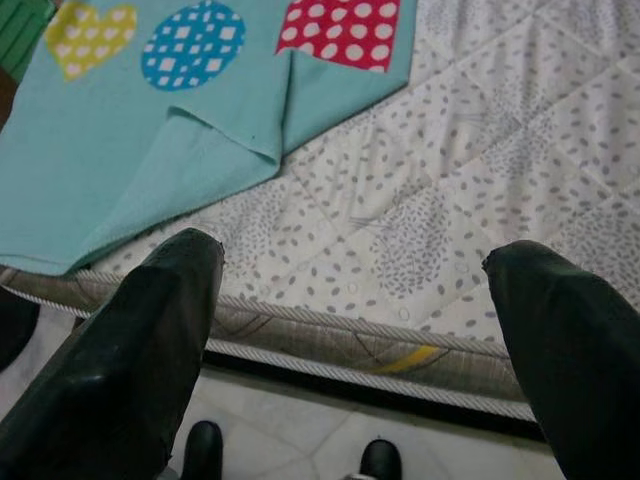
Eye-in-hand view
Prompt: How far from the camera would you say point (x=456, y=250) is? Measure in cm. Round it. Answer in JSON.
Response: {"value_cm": 34}

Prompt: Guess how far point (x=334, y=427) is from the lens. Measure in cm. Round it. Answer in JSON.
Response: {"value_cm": 70}

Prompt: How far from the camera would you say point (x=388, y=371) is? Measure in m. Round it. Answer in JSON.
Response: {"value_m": 0.35}

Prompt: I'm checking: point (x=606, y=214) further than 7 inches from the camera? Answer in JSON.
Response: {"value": true}

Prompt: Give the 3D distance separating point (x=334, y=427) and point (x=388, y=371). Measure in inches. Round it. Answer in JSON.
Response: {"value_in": 16}

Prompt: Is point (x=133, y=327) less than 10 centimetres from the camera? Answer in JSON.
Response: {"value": true}

